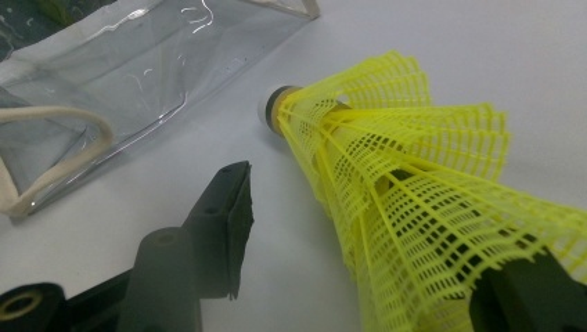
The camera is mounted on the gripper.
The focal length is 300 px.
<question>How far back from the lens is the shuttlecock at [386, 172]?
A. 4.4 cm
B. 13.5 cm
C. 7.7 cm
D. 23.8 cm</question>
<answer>C</answer>
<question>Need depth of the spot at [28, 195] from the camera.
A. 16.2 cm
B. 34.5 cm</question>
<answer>A</answer>
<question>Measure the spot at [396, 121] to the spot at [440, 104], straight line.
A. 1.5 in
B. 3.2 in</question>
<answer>B</answer>
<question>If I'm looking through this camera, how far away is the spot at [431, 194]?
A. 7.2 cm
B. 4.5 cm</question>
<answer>A</answer>
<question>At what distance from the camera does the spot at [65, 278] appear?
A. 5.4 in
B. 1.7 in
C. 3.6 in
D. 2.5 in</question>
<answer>A</answer>
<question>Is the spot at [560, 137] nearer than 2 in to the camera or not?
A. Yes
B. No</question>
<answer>B</answer>
